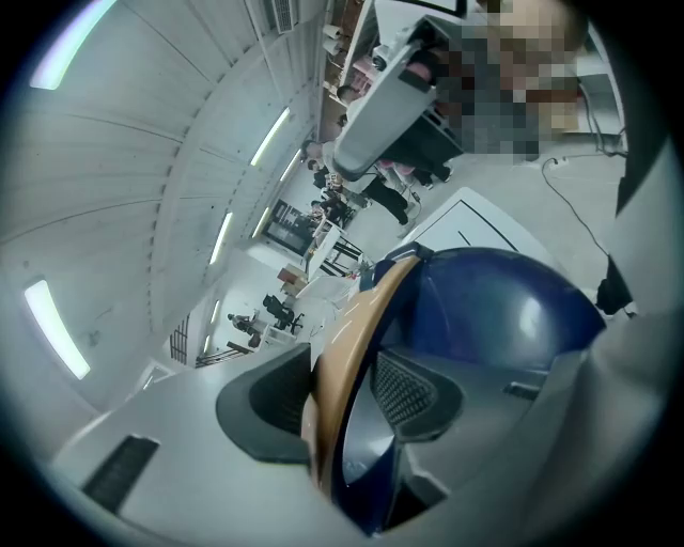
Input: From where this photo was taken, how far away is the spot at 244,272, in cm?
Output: About 458.0 cm
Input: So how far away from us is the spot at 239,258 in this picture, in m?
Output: About 4.469 m
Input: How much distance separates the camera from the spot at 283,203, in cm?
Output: About 495.0 cm
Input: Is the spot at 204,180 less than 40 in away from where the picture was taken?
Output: No
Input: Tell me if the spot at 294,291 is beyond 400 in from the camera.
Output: No
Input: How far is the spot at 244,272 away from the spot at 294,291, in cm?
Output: About 168.4 cm
